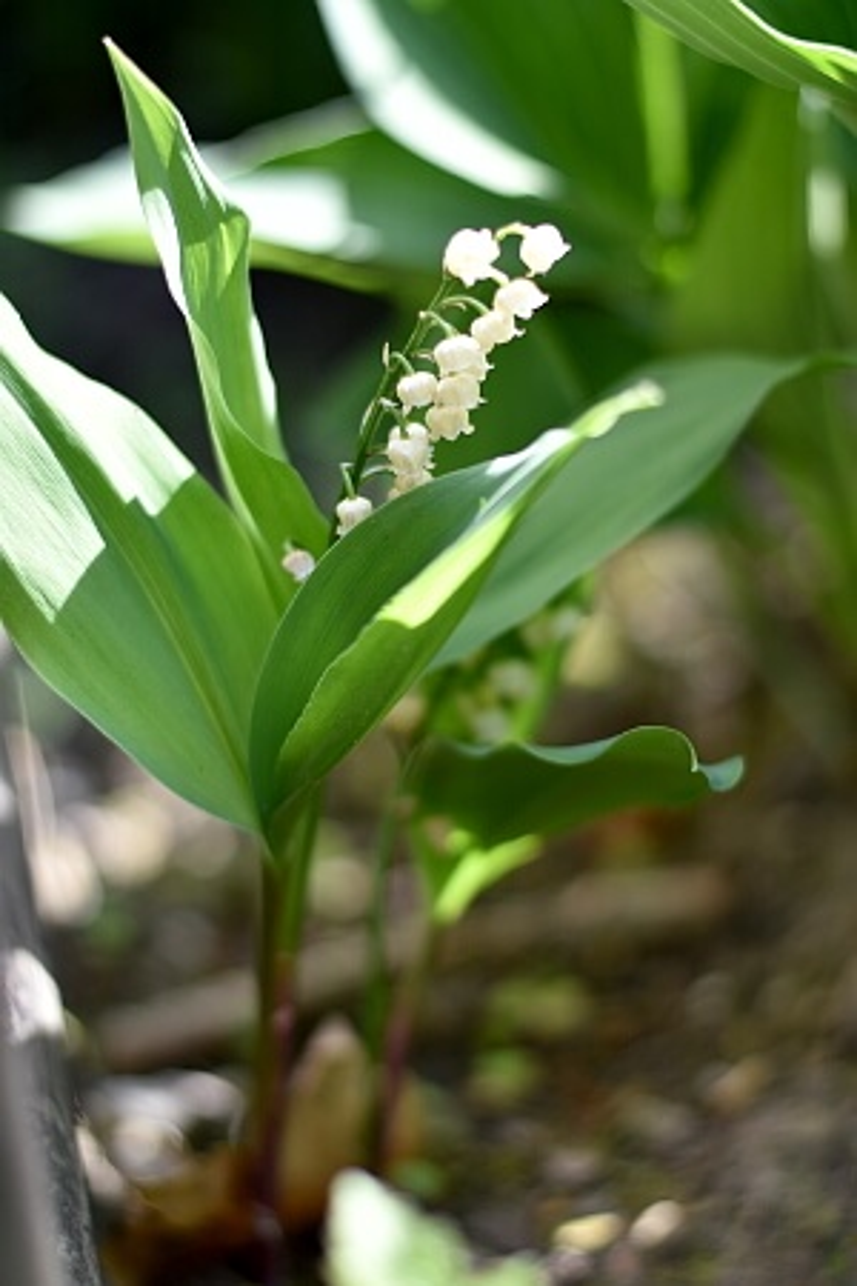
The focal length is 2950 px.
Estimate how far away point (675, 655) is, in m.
0.975
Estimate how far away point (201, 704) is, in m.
0.596
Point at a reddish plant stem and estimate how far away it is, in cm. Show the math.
Pixel: (401, 1050)
Endpoints: (378, 1170), (427, 924)
Size in the image = √((427 - 378)² + (1170 - 924)²) = 251 px
Real size ≈ 5.9 cm
Distance from the camera = focal length × real size / size in the image = 2950 × 5.9 / 251 = 69.3 cm
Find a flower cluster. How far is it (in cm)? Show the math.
Pixel: (447, 361)
Endpoints: (292, 572), (541, 224)
Size in the image = √((541 - 292)² + (572 - 224)²) = 428 px
Real size ≈ 8.3 cm
Distance from the camera = focal length × real size / size in the image = 2950 × 8.3 / 428 = 57.2 cm
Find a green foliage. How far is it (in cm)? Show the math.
Pixel: (218, 315)
Endpoints: (109, 47), (281, 584)
Size in the image = √((281 - 109)² + (584 - 47)²) = 564 px
Real size ≈ 11.3 cm
Distance from the camera = focal length × real size / size in the image = 2950 × 11.3 / 564 = 59.1 cm
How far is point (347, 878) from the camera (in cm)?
89.0
